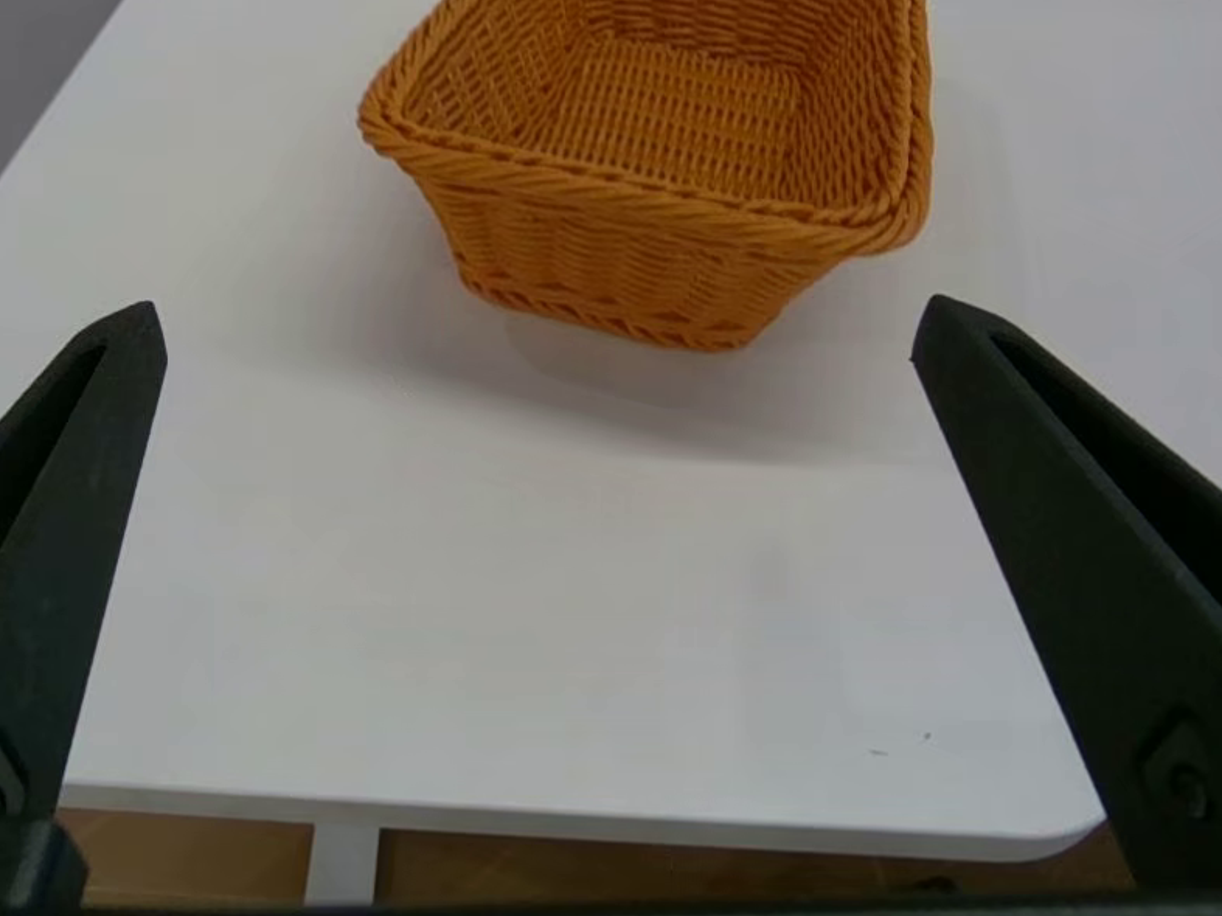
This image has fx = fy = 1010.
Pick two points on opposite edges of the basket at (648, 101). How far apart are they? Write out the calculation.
Actual size ≈ 20.0 cm
Edges: (378, 75), (930, 150)
Size in the image = √((930 − 378)² + (150 − 75)²) = 557 px
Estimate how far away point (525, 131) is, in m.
0.49
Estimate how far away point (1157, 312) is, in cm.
43.2
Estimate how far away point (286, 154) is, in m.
0.49
